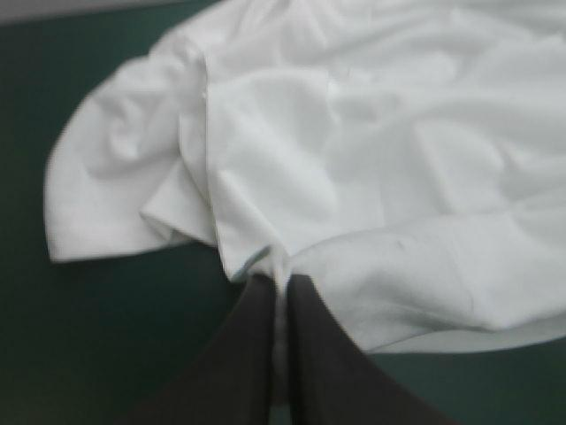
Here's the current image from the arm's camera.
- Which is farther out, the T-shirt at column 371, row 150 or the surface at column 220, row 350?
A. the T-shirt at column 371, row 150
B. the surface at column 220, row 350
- A
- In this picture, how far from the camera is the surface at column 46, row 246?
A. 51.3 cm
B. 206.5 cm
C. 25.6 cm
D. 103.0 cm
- C
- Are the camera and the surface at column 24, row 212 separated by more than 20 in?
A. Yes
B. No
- B
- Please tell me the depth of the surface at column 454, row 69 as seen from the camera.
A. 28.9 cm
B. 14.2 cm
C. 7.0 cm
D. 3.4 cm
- A
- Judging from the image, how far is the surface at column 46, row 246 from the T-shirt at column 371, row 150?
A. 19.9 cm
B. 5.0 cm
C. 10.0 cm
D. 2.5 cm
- A
